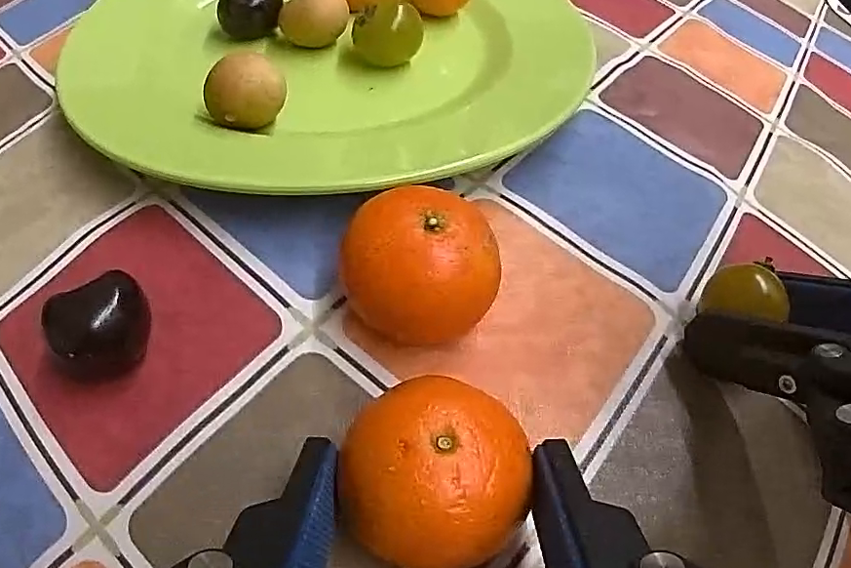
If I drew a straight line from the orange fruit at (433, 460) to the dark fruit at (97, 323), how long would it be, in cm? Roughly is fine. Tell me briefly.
The orange fruit at (433, 460) and the dark fruit at (97, 323) are 9cm apart.
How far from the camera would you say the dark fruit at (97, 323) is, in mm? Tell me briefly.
Relative to the camera, the dark fruit at (97, 323) sits at a depth of 127mm.
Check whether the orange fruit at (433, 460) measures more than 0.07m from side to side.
Nope
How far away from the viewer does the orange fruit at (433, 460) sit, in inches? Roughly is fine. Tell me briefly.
In camera coordinates, the orange fruit at (433, 460) has a depth of 4in.
